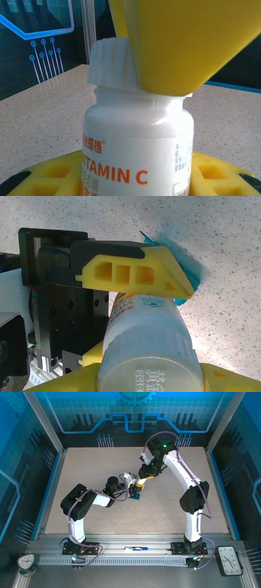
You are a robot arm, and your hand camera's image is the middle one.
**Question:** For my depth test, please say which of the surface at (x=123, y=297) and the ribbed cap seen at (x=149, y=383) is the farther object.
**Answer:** I think the surface at (x=123, y=297).

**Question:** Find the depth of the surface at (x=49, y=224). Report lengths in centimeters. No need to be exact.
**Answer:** 37cm.

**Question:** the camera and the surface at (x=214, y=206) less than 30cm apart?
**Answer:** Yes

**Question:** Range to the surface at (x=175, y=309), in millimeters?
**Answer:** The surface at (x=175, y=309) sits about 105mm away.

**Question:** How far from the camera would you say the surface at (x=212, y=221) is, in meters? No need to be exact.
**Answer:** 0.24m.

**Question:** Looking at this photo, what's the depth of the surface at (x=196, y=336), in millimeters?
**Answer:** Maybe 282mm.

